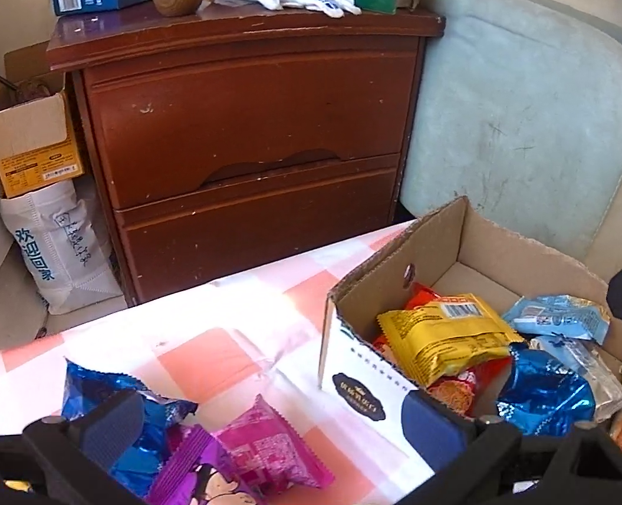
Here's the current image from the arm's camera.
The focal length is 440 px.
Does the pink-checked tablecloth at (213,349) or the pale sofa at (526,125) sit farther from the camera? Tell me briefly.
the pale sofa
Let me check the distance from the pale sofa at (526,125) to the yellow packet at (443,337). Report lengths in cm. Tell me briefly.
Close to 34.2 cm.
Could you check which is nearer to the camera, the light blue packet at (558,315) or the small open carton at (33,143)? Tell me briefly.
Going with the light blue packet.
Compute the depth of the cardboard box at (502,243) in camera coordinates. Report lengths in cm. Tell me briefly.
Somewhere near 35.8 cm.
